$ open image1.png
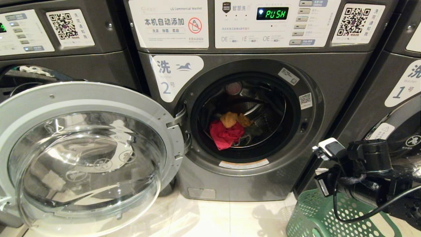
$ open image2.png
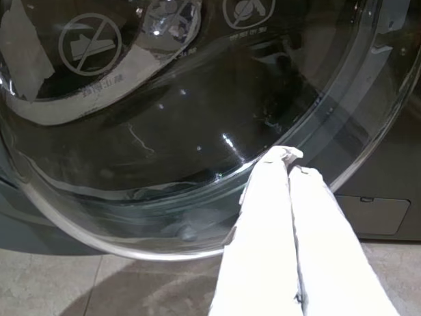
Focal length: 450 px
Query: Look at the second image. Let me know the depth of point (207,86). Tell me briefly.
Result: The distance between the lens and point (207,86) is 44 cm.
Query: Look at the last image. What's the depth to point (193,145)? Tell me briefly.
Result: The camera depth at point (193,145) is 46 cm.
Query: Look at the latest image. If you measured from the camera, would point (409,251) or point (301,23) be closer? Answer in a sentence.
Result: In the comparison between point (409,251) and point (301,23), the closer to the camera is point (301,23).
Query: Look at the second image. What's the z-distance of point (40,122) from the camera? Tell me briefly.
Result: The camera sees point (40,122) at a depth of 38 cm.
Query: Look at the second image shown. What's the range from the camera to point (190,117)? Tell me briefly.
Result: The camera depth at point (190,117) is 45 cm.
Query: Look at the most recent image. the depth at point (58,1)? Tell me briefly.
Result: The distance between the lens and point (58,1) is 35 cm.
